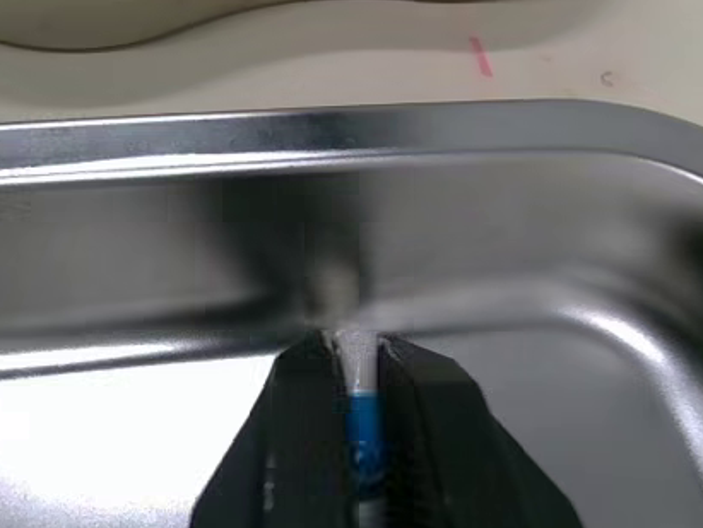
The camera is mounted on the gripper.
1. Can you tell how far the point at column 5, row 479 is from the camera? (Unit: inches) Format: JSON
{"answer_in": 3.4}
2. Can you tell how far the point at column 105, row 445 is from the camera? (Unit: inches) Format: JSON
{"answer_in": 3.6}
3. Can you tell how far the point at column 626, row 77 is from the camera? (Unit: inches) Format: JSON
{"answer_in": 5.9}
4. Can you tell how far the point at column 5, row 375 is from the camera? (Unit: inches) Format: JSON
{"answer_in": 3.7}
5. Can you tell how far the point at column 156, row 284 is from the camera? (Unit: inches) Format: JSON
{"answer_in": 3.8}
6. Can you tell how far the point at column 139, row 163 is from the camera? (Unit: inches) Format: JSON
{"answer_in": 3.4}
